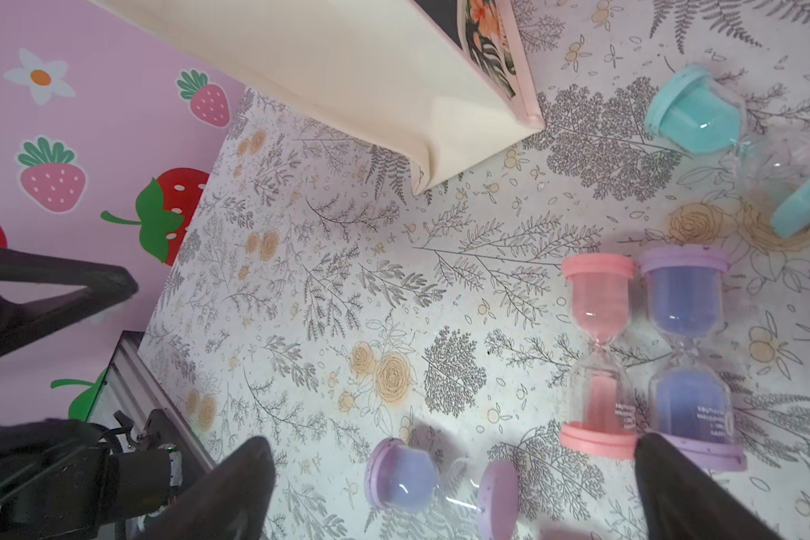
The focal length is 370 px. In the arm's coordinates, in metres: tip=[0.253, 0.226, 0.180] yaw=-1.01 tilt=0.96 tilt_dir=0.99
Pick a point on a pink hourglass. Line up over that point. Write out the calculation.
Pink hourglass: at (594, 433)
Going straight down, the gripper lands at: (575, 432)
Gap right in the picture ≈ 0.011 m
Gap up in the picture ≈ 0.000 m
Picture right, in the arm's axes = (cos(yaw), sin(yaw)) = (cos(-1.01), sin(-1.01)) = (0.532, -0.847)
Picture up, in the arm's axes = (-sin(yaw), cos(yaw)) = (0.847, 0.532)
Move = gap right × picture right + gap up × picture up = 0.011 × (0.532, -0.847) + 0.000 × (0.847, 0.532) = (0.006, -0.009) m
Target = tip + move = (0.253, 0.226) + (0.006, -0.009) = (0.259, 0.217) m
Length of the move = √(0.006² + (-0.009)²) = 0.011 m
Lined up before the move (within 0.02 m)? 0.011 < 0.02, so yes
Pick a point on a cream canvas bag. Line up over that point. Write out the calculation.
Cream canvas bag: at (365, 22)
Going straight down, the gripper lands at: (575, 432)
Gap right in the picture ≈ -0.070 m
Gap up in the picture ≈ 0.208 m
Picture right, in the arm's axes = (cos(yaw), sin(yaw)) = (cos(-1.01), sin(-1.01)) = (0.532, -0.847)
Picture up, in the arm's axes = (-sin(yaw), cos(yaw)) = (0.847, 0.532)
Move = gap right × picture right + gap up × picture up = -0.070 × (0.532, -0.847) + 0.208 × (0.847, 0.532) = (0.139, 0.170) m
Target = tip + move = (0.253, 0.226) + (0.139, 0.170) = (0.392, 0.396) m
Length of the move = √(0.139² + 0.170²) = 0.220 m
Lined up before the move (within 0.02 m)? 0.220 ≥ 0.02, so no
